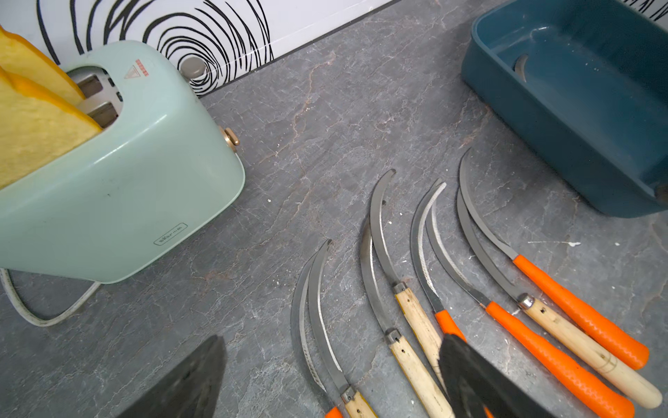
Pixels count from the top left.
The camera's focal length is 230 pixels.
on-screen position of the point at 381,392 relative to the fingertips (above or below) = Below
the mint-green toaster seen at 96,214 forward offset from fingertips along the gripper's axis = 12.2 centimeters
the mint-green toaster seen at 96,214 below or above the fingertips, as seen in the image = Above
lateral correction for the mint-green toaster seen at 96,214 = Left
